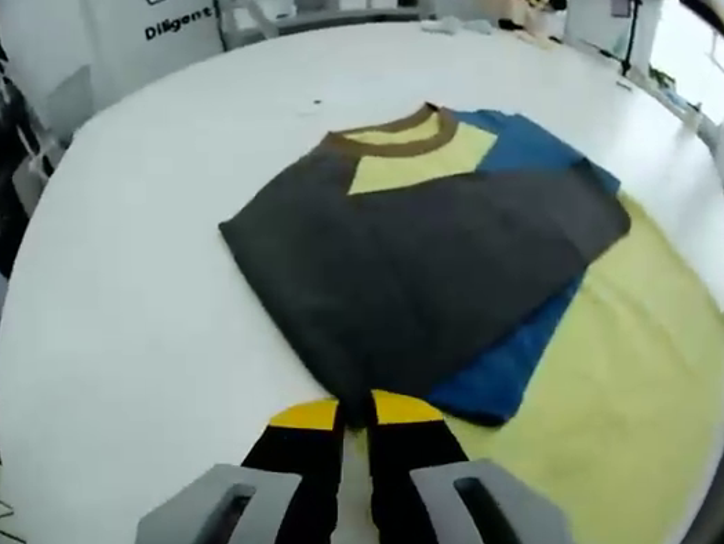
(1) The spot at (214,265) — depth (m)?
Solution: About 0.172m from the camera.
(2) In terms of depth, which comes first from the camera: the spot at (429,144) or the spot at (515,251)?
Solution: Should be the spot at (515,251).
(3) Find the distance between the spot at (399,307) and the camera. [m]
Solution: Roughly 0.145m from the viewpoint.
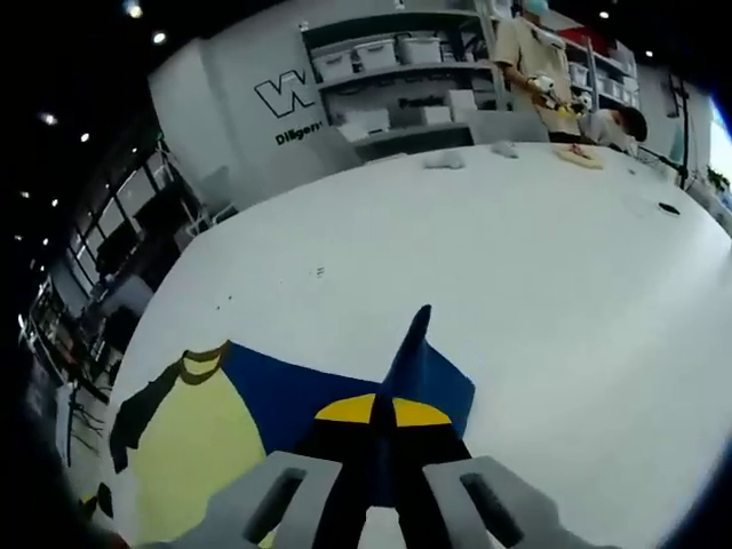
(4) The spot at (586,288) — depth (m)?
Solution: About 0.237m from the camera.
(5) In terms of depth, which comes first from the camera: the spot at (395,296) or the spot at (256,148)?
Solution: Should be the spot at (395,296).
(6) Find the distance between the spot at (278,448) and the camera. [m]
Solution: Roughly 0.190m from the viewpoint.
